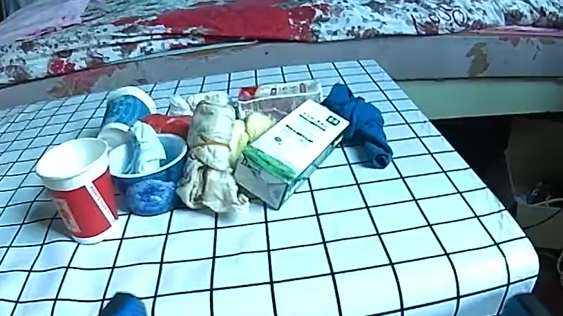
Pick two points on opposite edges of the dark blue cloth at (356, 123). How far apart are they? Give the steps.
Physical span ~ 9.9 cm
Edges: (326, 97), (393, 155)
Span in the image = sqrt((393 - 326)**2 + (155 - 97)**2) = 89 px
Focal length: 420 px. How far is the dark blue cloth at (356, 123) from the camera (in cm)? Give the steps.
Distance = focal length * physical span / span in the image = 420 * 9.9 / 89 = 46.7 cm
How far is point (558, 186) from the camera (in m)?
1.039
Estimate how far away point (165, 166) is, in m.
0.359
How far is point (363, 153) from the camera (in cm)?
45.5
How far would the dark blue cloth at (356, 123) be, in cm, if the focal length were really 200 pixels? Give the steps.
Distance = focal length * physical span / span in the image = 200 * 9.9 / 89 = 22.2 cm
